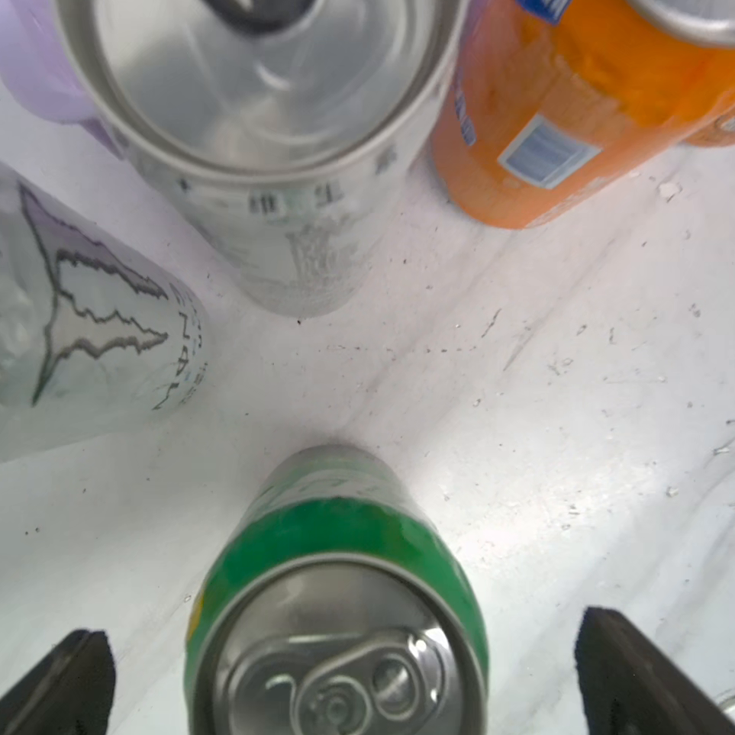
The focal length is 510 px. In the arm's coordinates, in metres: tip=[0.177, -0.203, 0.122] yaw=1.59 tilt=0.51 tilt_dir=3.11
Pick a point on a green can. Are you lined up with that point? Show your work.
Green can: at (337, 637)
Where the gripper would land: (315, 644)
Offset right in the image ~ 0.004 m
Offset up in the image ~ 0.001 m
Image right, in the arm's axes = (cos(yaw), sin(yaw)) = (cos(1.59), sin(1.59)) = (-0.019, 1.000)
Image up, in the arm's axes = (-sin(yaw), cos(yaw)) = (-1.000, -0.019)
Move = offset right * image right + offset up * image up = 0.004 * (-0.019, 1.000) + 0.001 * (-1.000, -0.019) = (-0.001, 0.004) m
Goal = tip + move = (0.177, -0.203) + (-0.001, 0.004) = (0.176, -0.199) m
Distance to move = sqrt((-0.001)**2 + 0.004**2) = 0.004 m
Lined up (within 0.02 m)? 0.004 < 0.02, so yes
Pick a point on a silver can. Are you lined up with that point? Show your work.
Silver can: at (261, 20)
Where the gripper would land: (315, 644)
Offset right in the image ~ -0.008 m
Offset up in the image ~ 0.089 m
Image right, in the arm's axes = (cos(yaw), sin(yaw)) = (cos(1.59), sin(1.59)) = (-0.019, 1.000)
Image up, in the arm's axes = (-sin(yaw), cos(yaw)) = (-1.000, -0.019)
Move = offset right * image right + offset up * image up = -0.008 * (-0.019, 1.000) + 0.089 * (-1.000, -0.019) = (-0.089, -0.010) m
Goal = tip + move = (0.177, -0.203) + (-0.089, -0.010) = (0.088, -0.213) m
Distance to move = sqrt((-0.089)**2 + (-0.010)**2) = 0.090 m
Lined up (within 0.02 m)? 0.090 >= 0.02, so no
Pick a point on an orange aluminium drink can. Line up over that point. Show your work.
Orange aluminium drink can: at (652, 4)
Where the gripper would land: (315, 644)
Offset right in the image ~ 0.062 m
Offset up in the image ~ 0.111 m
Image right, in the arm's axes = (cos(yaw), sin(yaw)) = (cos(1.59), sin(1.59)) = (-0.019, 1.000)
Image up, in the arm's axes = (-sin(yaw), cos(yaw)) = (-1.000, -0.019)
Move = offset right * image right + offset up * image up = 0.062 * (-0.019, 1.000) + 0.111 * (-1.000, -0.019) = (-0.112, 0.060) m
Goal = tip + move = (0.177, -0.203) + (-0.112, 0.060) = (0.065, -0.143) m
Distance to move = sqrt((-0.112)**2 + 0.060**2) = 0.127 m
Lined up to begin with (within 0.02 m)? 0.127 >= 0.02, so no
